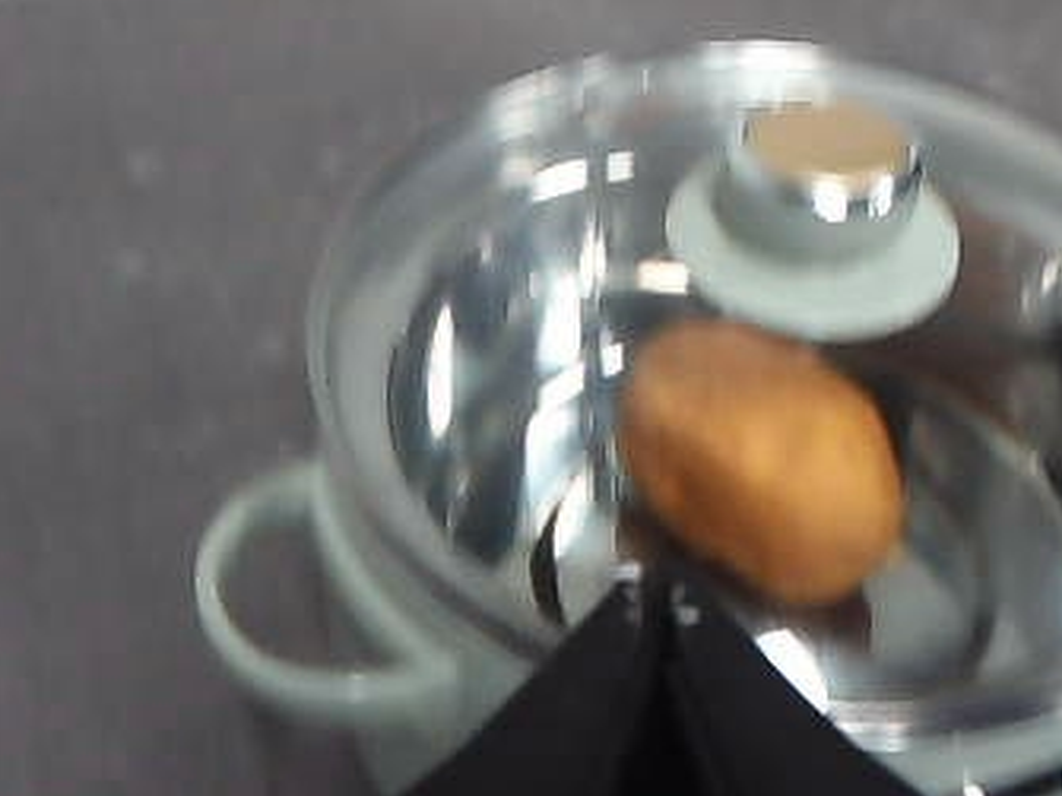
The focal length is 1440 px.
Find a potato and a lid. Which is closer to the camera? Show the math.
Potato: pixel (756, 451), depth ≈ 37.1 cm
Lid: pixel (1038, 315), depth ≈ 42.4 cm
Depths: 37.1 < 42.4
Closer: potato
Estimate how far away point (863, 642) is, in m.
0.43
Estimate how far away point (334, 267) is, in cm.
36.1
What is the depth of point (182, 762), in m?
0.42
